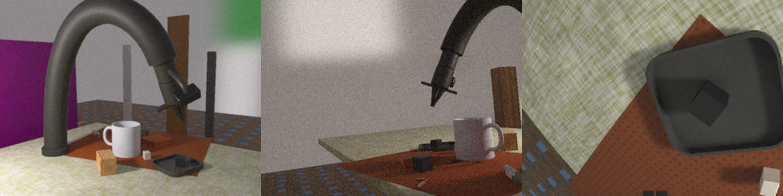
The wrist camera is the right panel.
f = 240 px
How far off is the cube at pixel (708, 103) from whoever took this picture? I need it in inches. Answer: 7.7in
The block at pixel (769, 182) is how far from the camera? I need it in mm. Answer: 208mm
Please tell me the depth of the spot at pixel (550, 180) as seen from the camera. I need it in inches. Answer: 75.6in
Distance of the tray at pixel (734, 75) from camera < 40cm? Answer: Yes
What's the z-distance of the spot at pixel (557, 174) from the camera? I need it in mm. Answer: 1817mm
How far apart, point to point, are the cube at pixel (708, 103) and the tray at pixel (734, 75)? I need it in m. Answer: 0.035m
